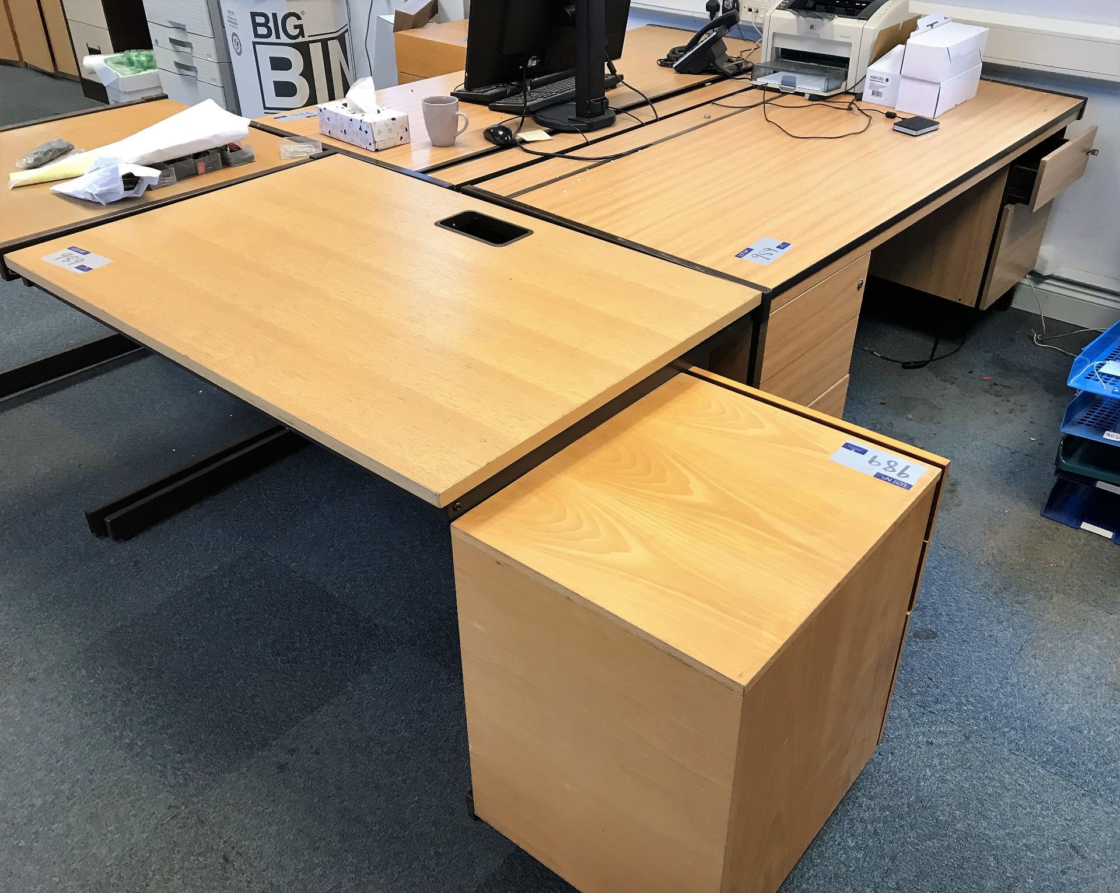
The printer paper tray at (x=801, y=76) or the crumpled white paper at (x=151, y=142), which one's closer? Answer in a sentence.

Between the crumpled white paper at (x=151, y=142) and the printer paper tray at (x=801, y=76), the one that comes first in depth is the crumpled white paper.

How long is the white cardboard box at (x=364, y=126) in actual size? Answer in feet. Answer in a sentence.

Judging from the image, the white cardboard box at (x=364, y=126) is about 0.7 ft long.

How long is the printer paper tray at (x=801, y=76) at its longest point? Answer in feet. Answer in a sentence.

Taking its longest dimension, the printer paper tray at (x=801, y=76) measures about 0.8 ft.

